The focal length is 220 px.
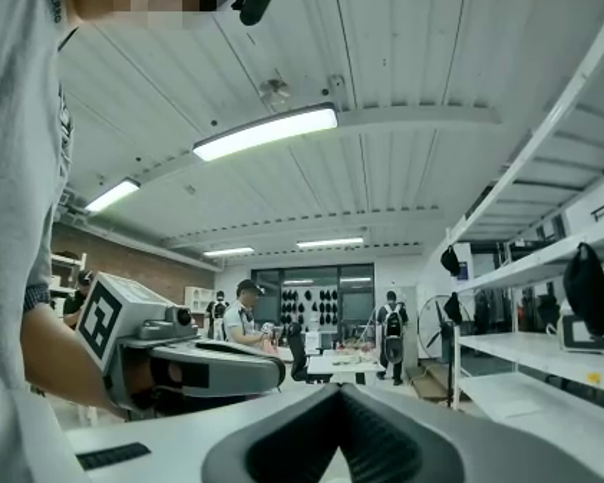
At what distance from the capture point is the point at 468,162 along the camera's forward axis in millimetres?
1968

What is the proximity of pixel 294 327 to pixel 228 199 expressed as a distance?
6.727 ft

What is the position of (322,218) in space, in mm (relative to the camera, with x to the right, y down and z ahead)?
(326, -385, 3622)

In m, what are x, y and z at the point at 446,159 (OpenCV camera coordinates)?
(1.516, -0.951, 2.013)

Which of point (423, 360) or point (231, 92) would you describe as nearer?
point (231, 92)

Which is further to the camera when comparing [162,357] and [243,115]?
[243,115]

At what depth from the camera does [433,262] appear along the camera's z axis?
414.4cm

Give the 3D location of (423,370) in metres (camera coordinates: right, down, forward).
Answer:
(2.148, 2.284, 3.035)

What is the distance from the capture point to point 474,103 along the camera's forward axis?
133.2cm

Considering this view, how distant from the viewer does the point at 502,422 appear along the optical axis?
53.4 centimetres

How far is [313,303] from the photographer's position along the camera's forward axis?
474.3cm

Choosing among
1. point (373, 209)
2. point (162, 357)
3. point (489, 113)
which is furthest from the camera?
point (373, 209)

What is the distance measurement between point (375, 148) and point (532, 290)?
5.13 m

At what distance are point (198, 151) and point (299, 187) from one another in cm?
138.2

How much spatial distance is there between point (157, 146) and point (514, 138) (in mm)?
3258

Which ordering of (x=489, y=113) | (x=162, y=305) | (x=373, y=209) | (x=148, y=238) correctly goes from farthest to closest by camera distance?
(x=148, y=238)
(x=373, y=209)
(x=489, y=113)
(x=162, y=305)

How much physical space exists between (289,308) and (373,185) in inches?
134.49

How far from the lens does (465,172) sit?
2.12 m

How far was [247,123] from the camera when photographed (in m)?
1.52

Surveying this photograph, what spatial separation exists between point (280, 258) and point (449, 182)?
3879 mm

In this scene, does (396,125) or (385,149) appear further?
(385,149)

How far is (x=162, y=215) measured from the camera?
140.75 inches

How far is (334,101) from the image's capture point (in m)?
1.62
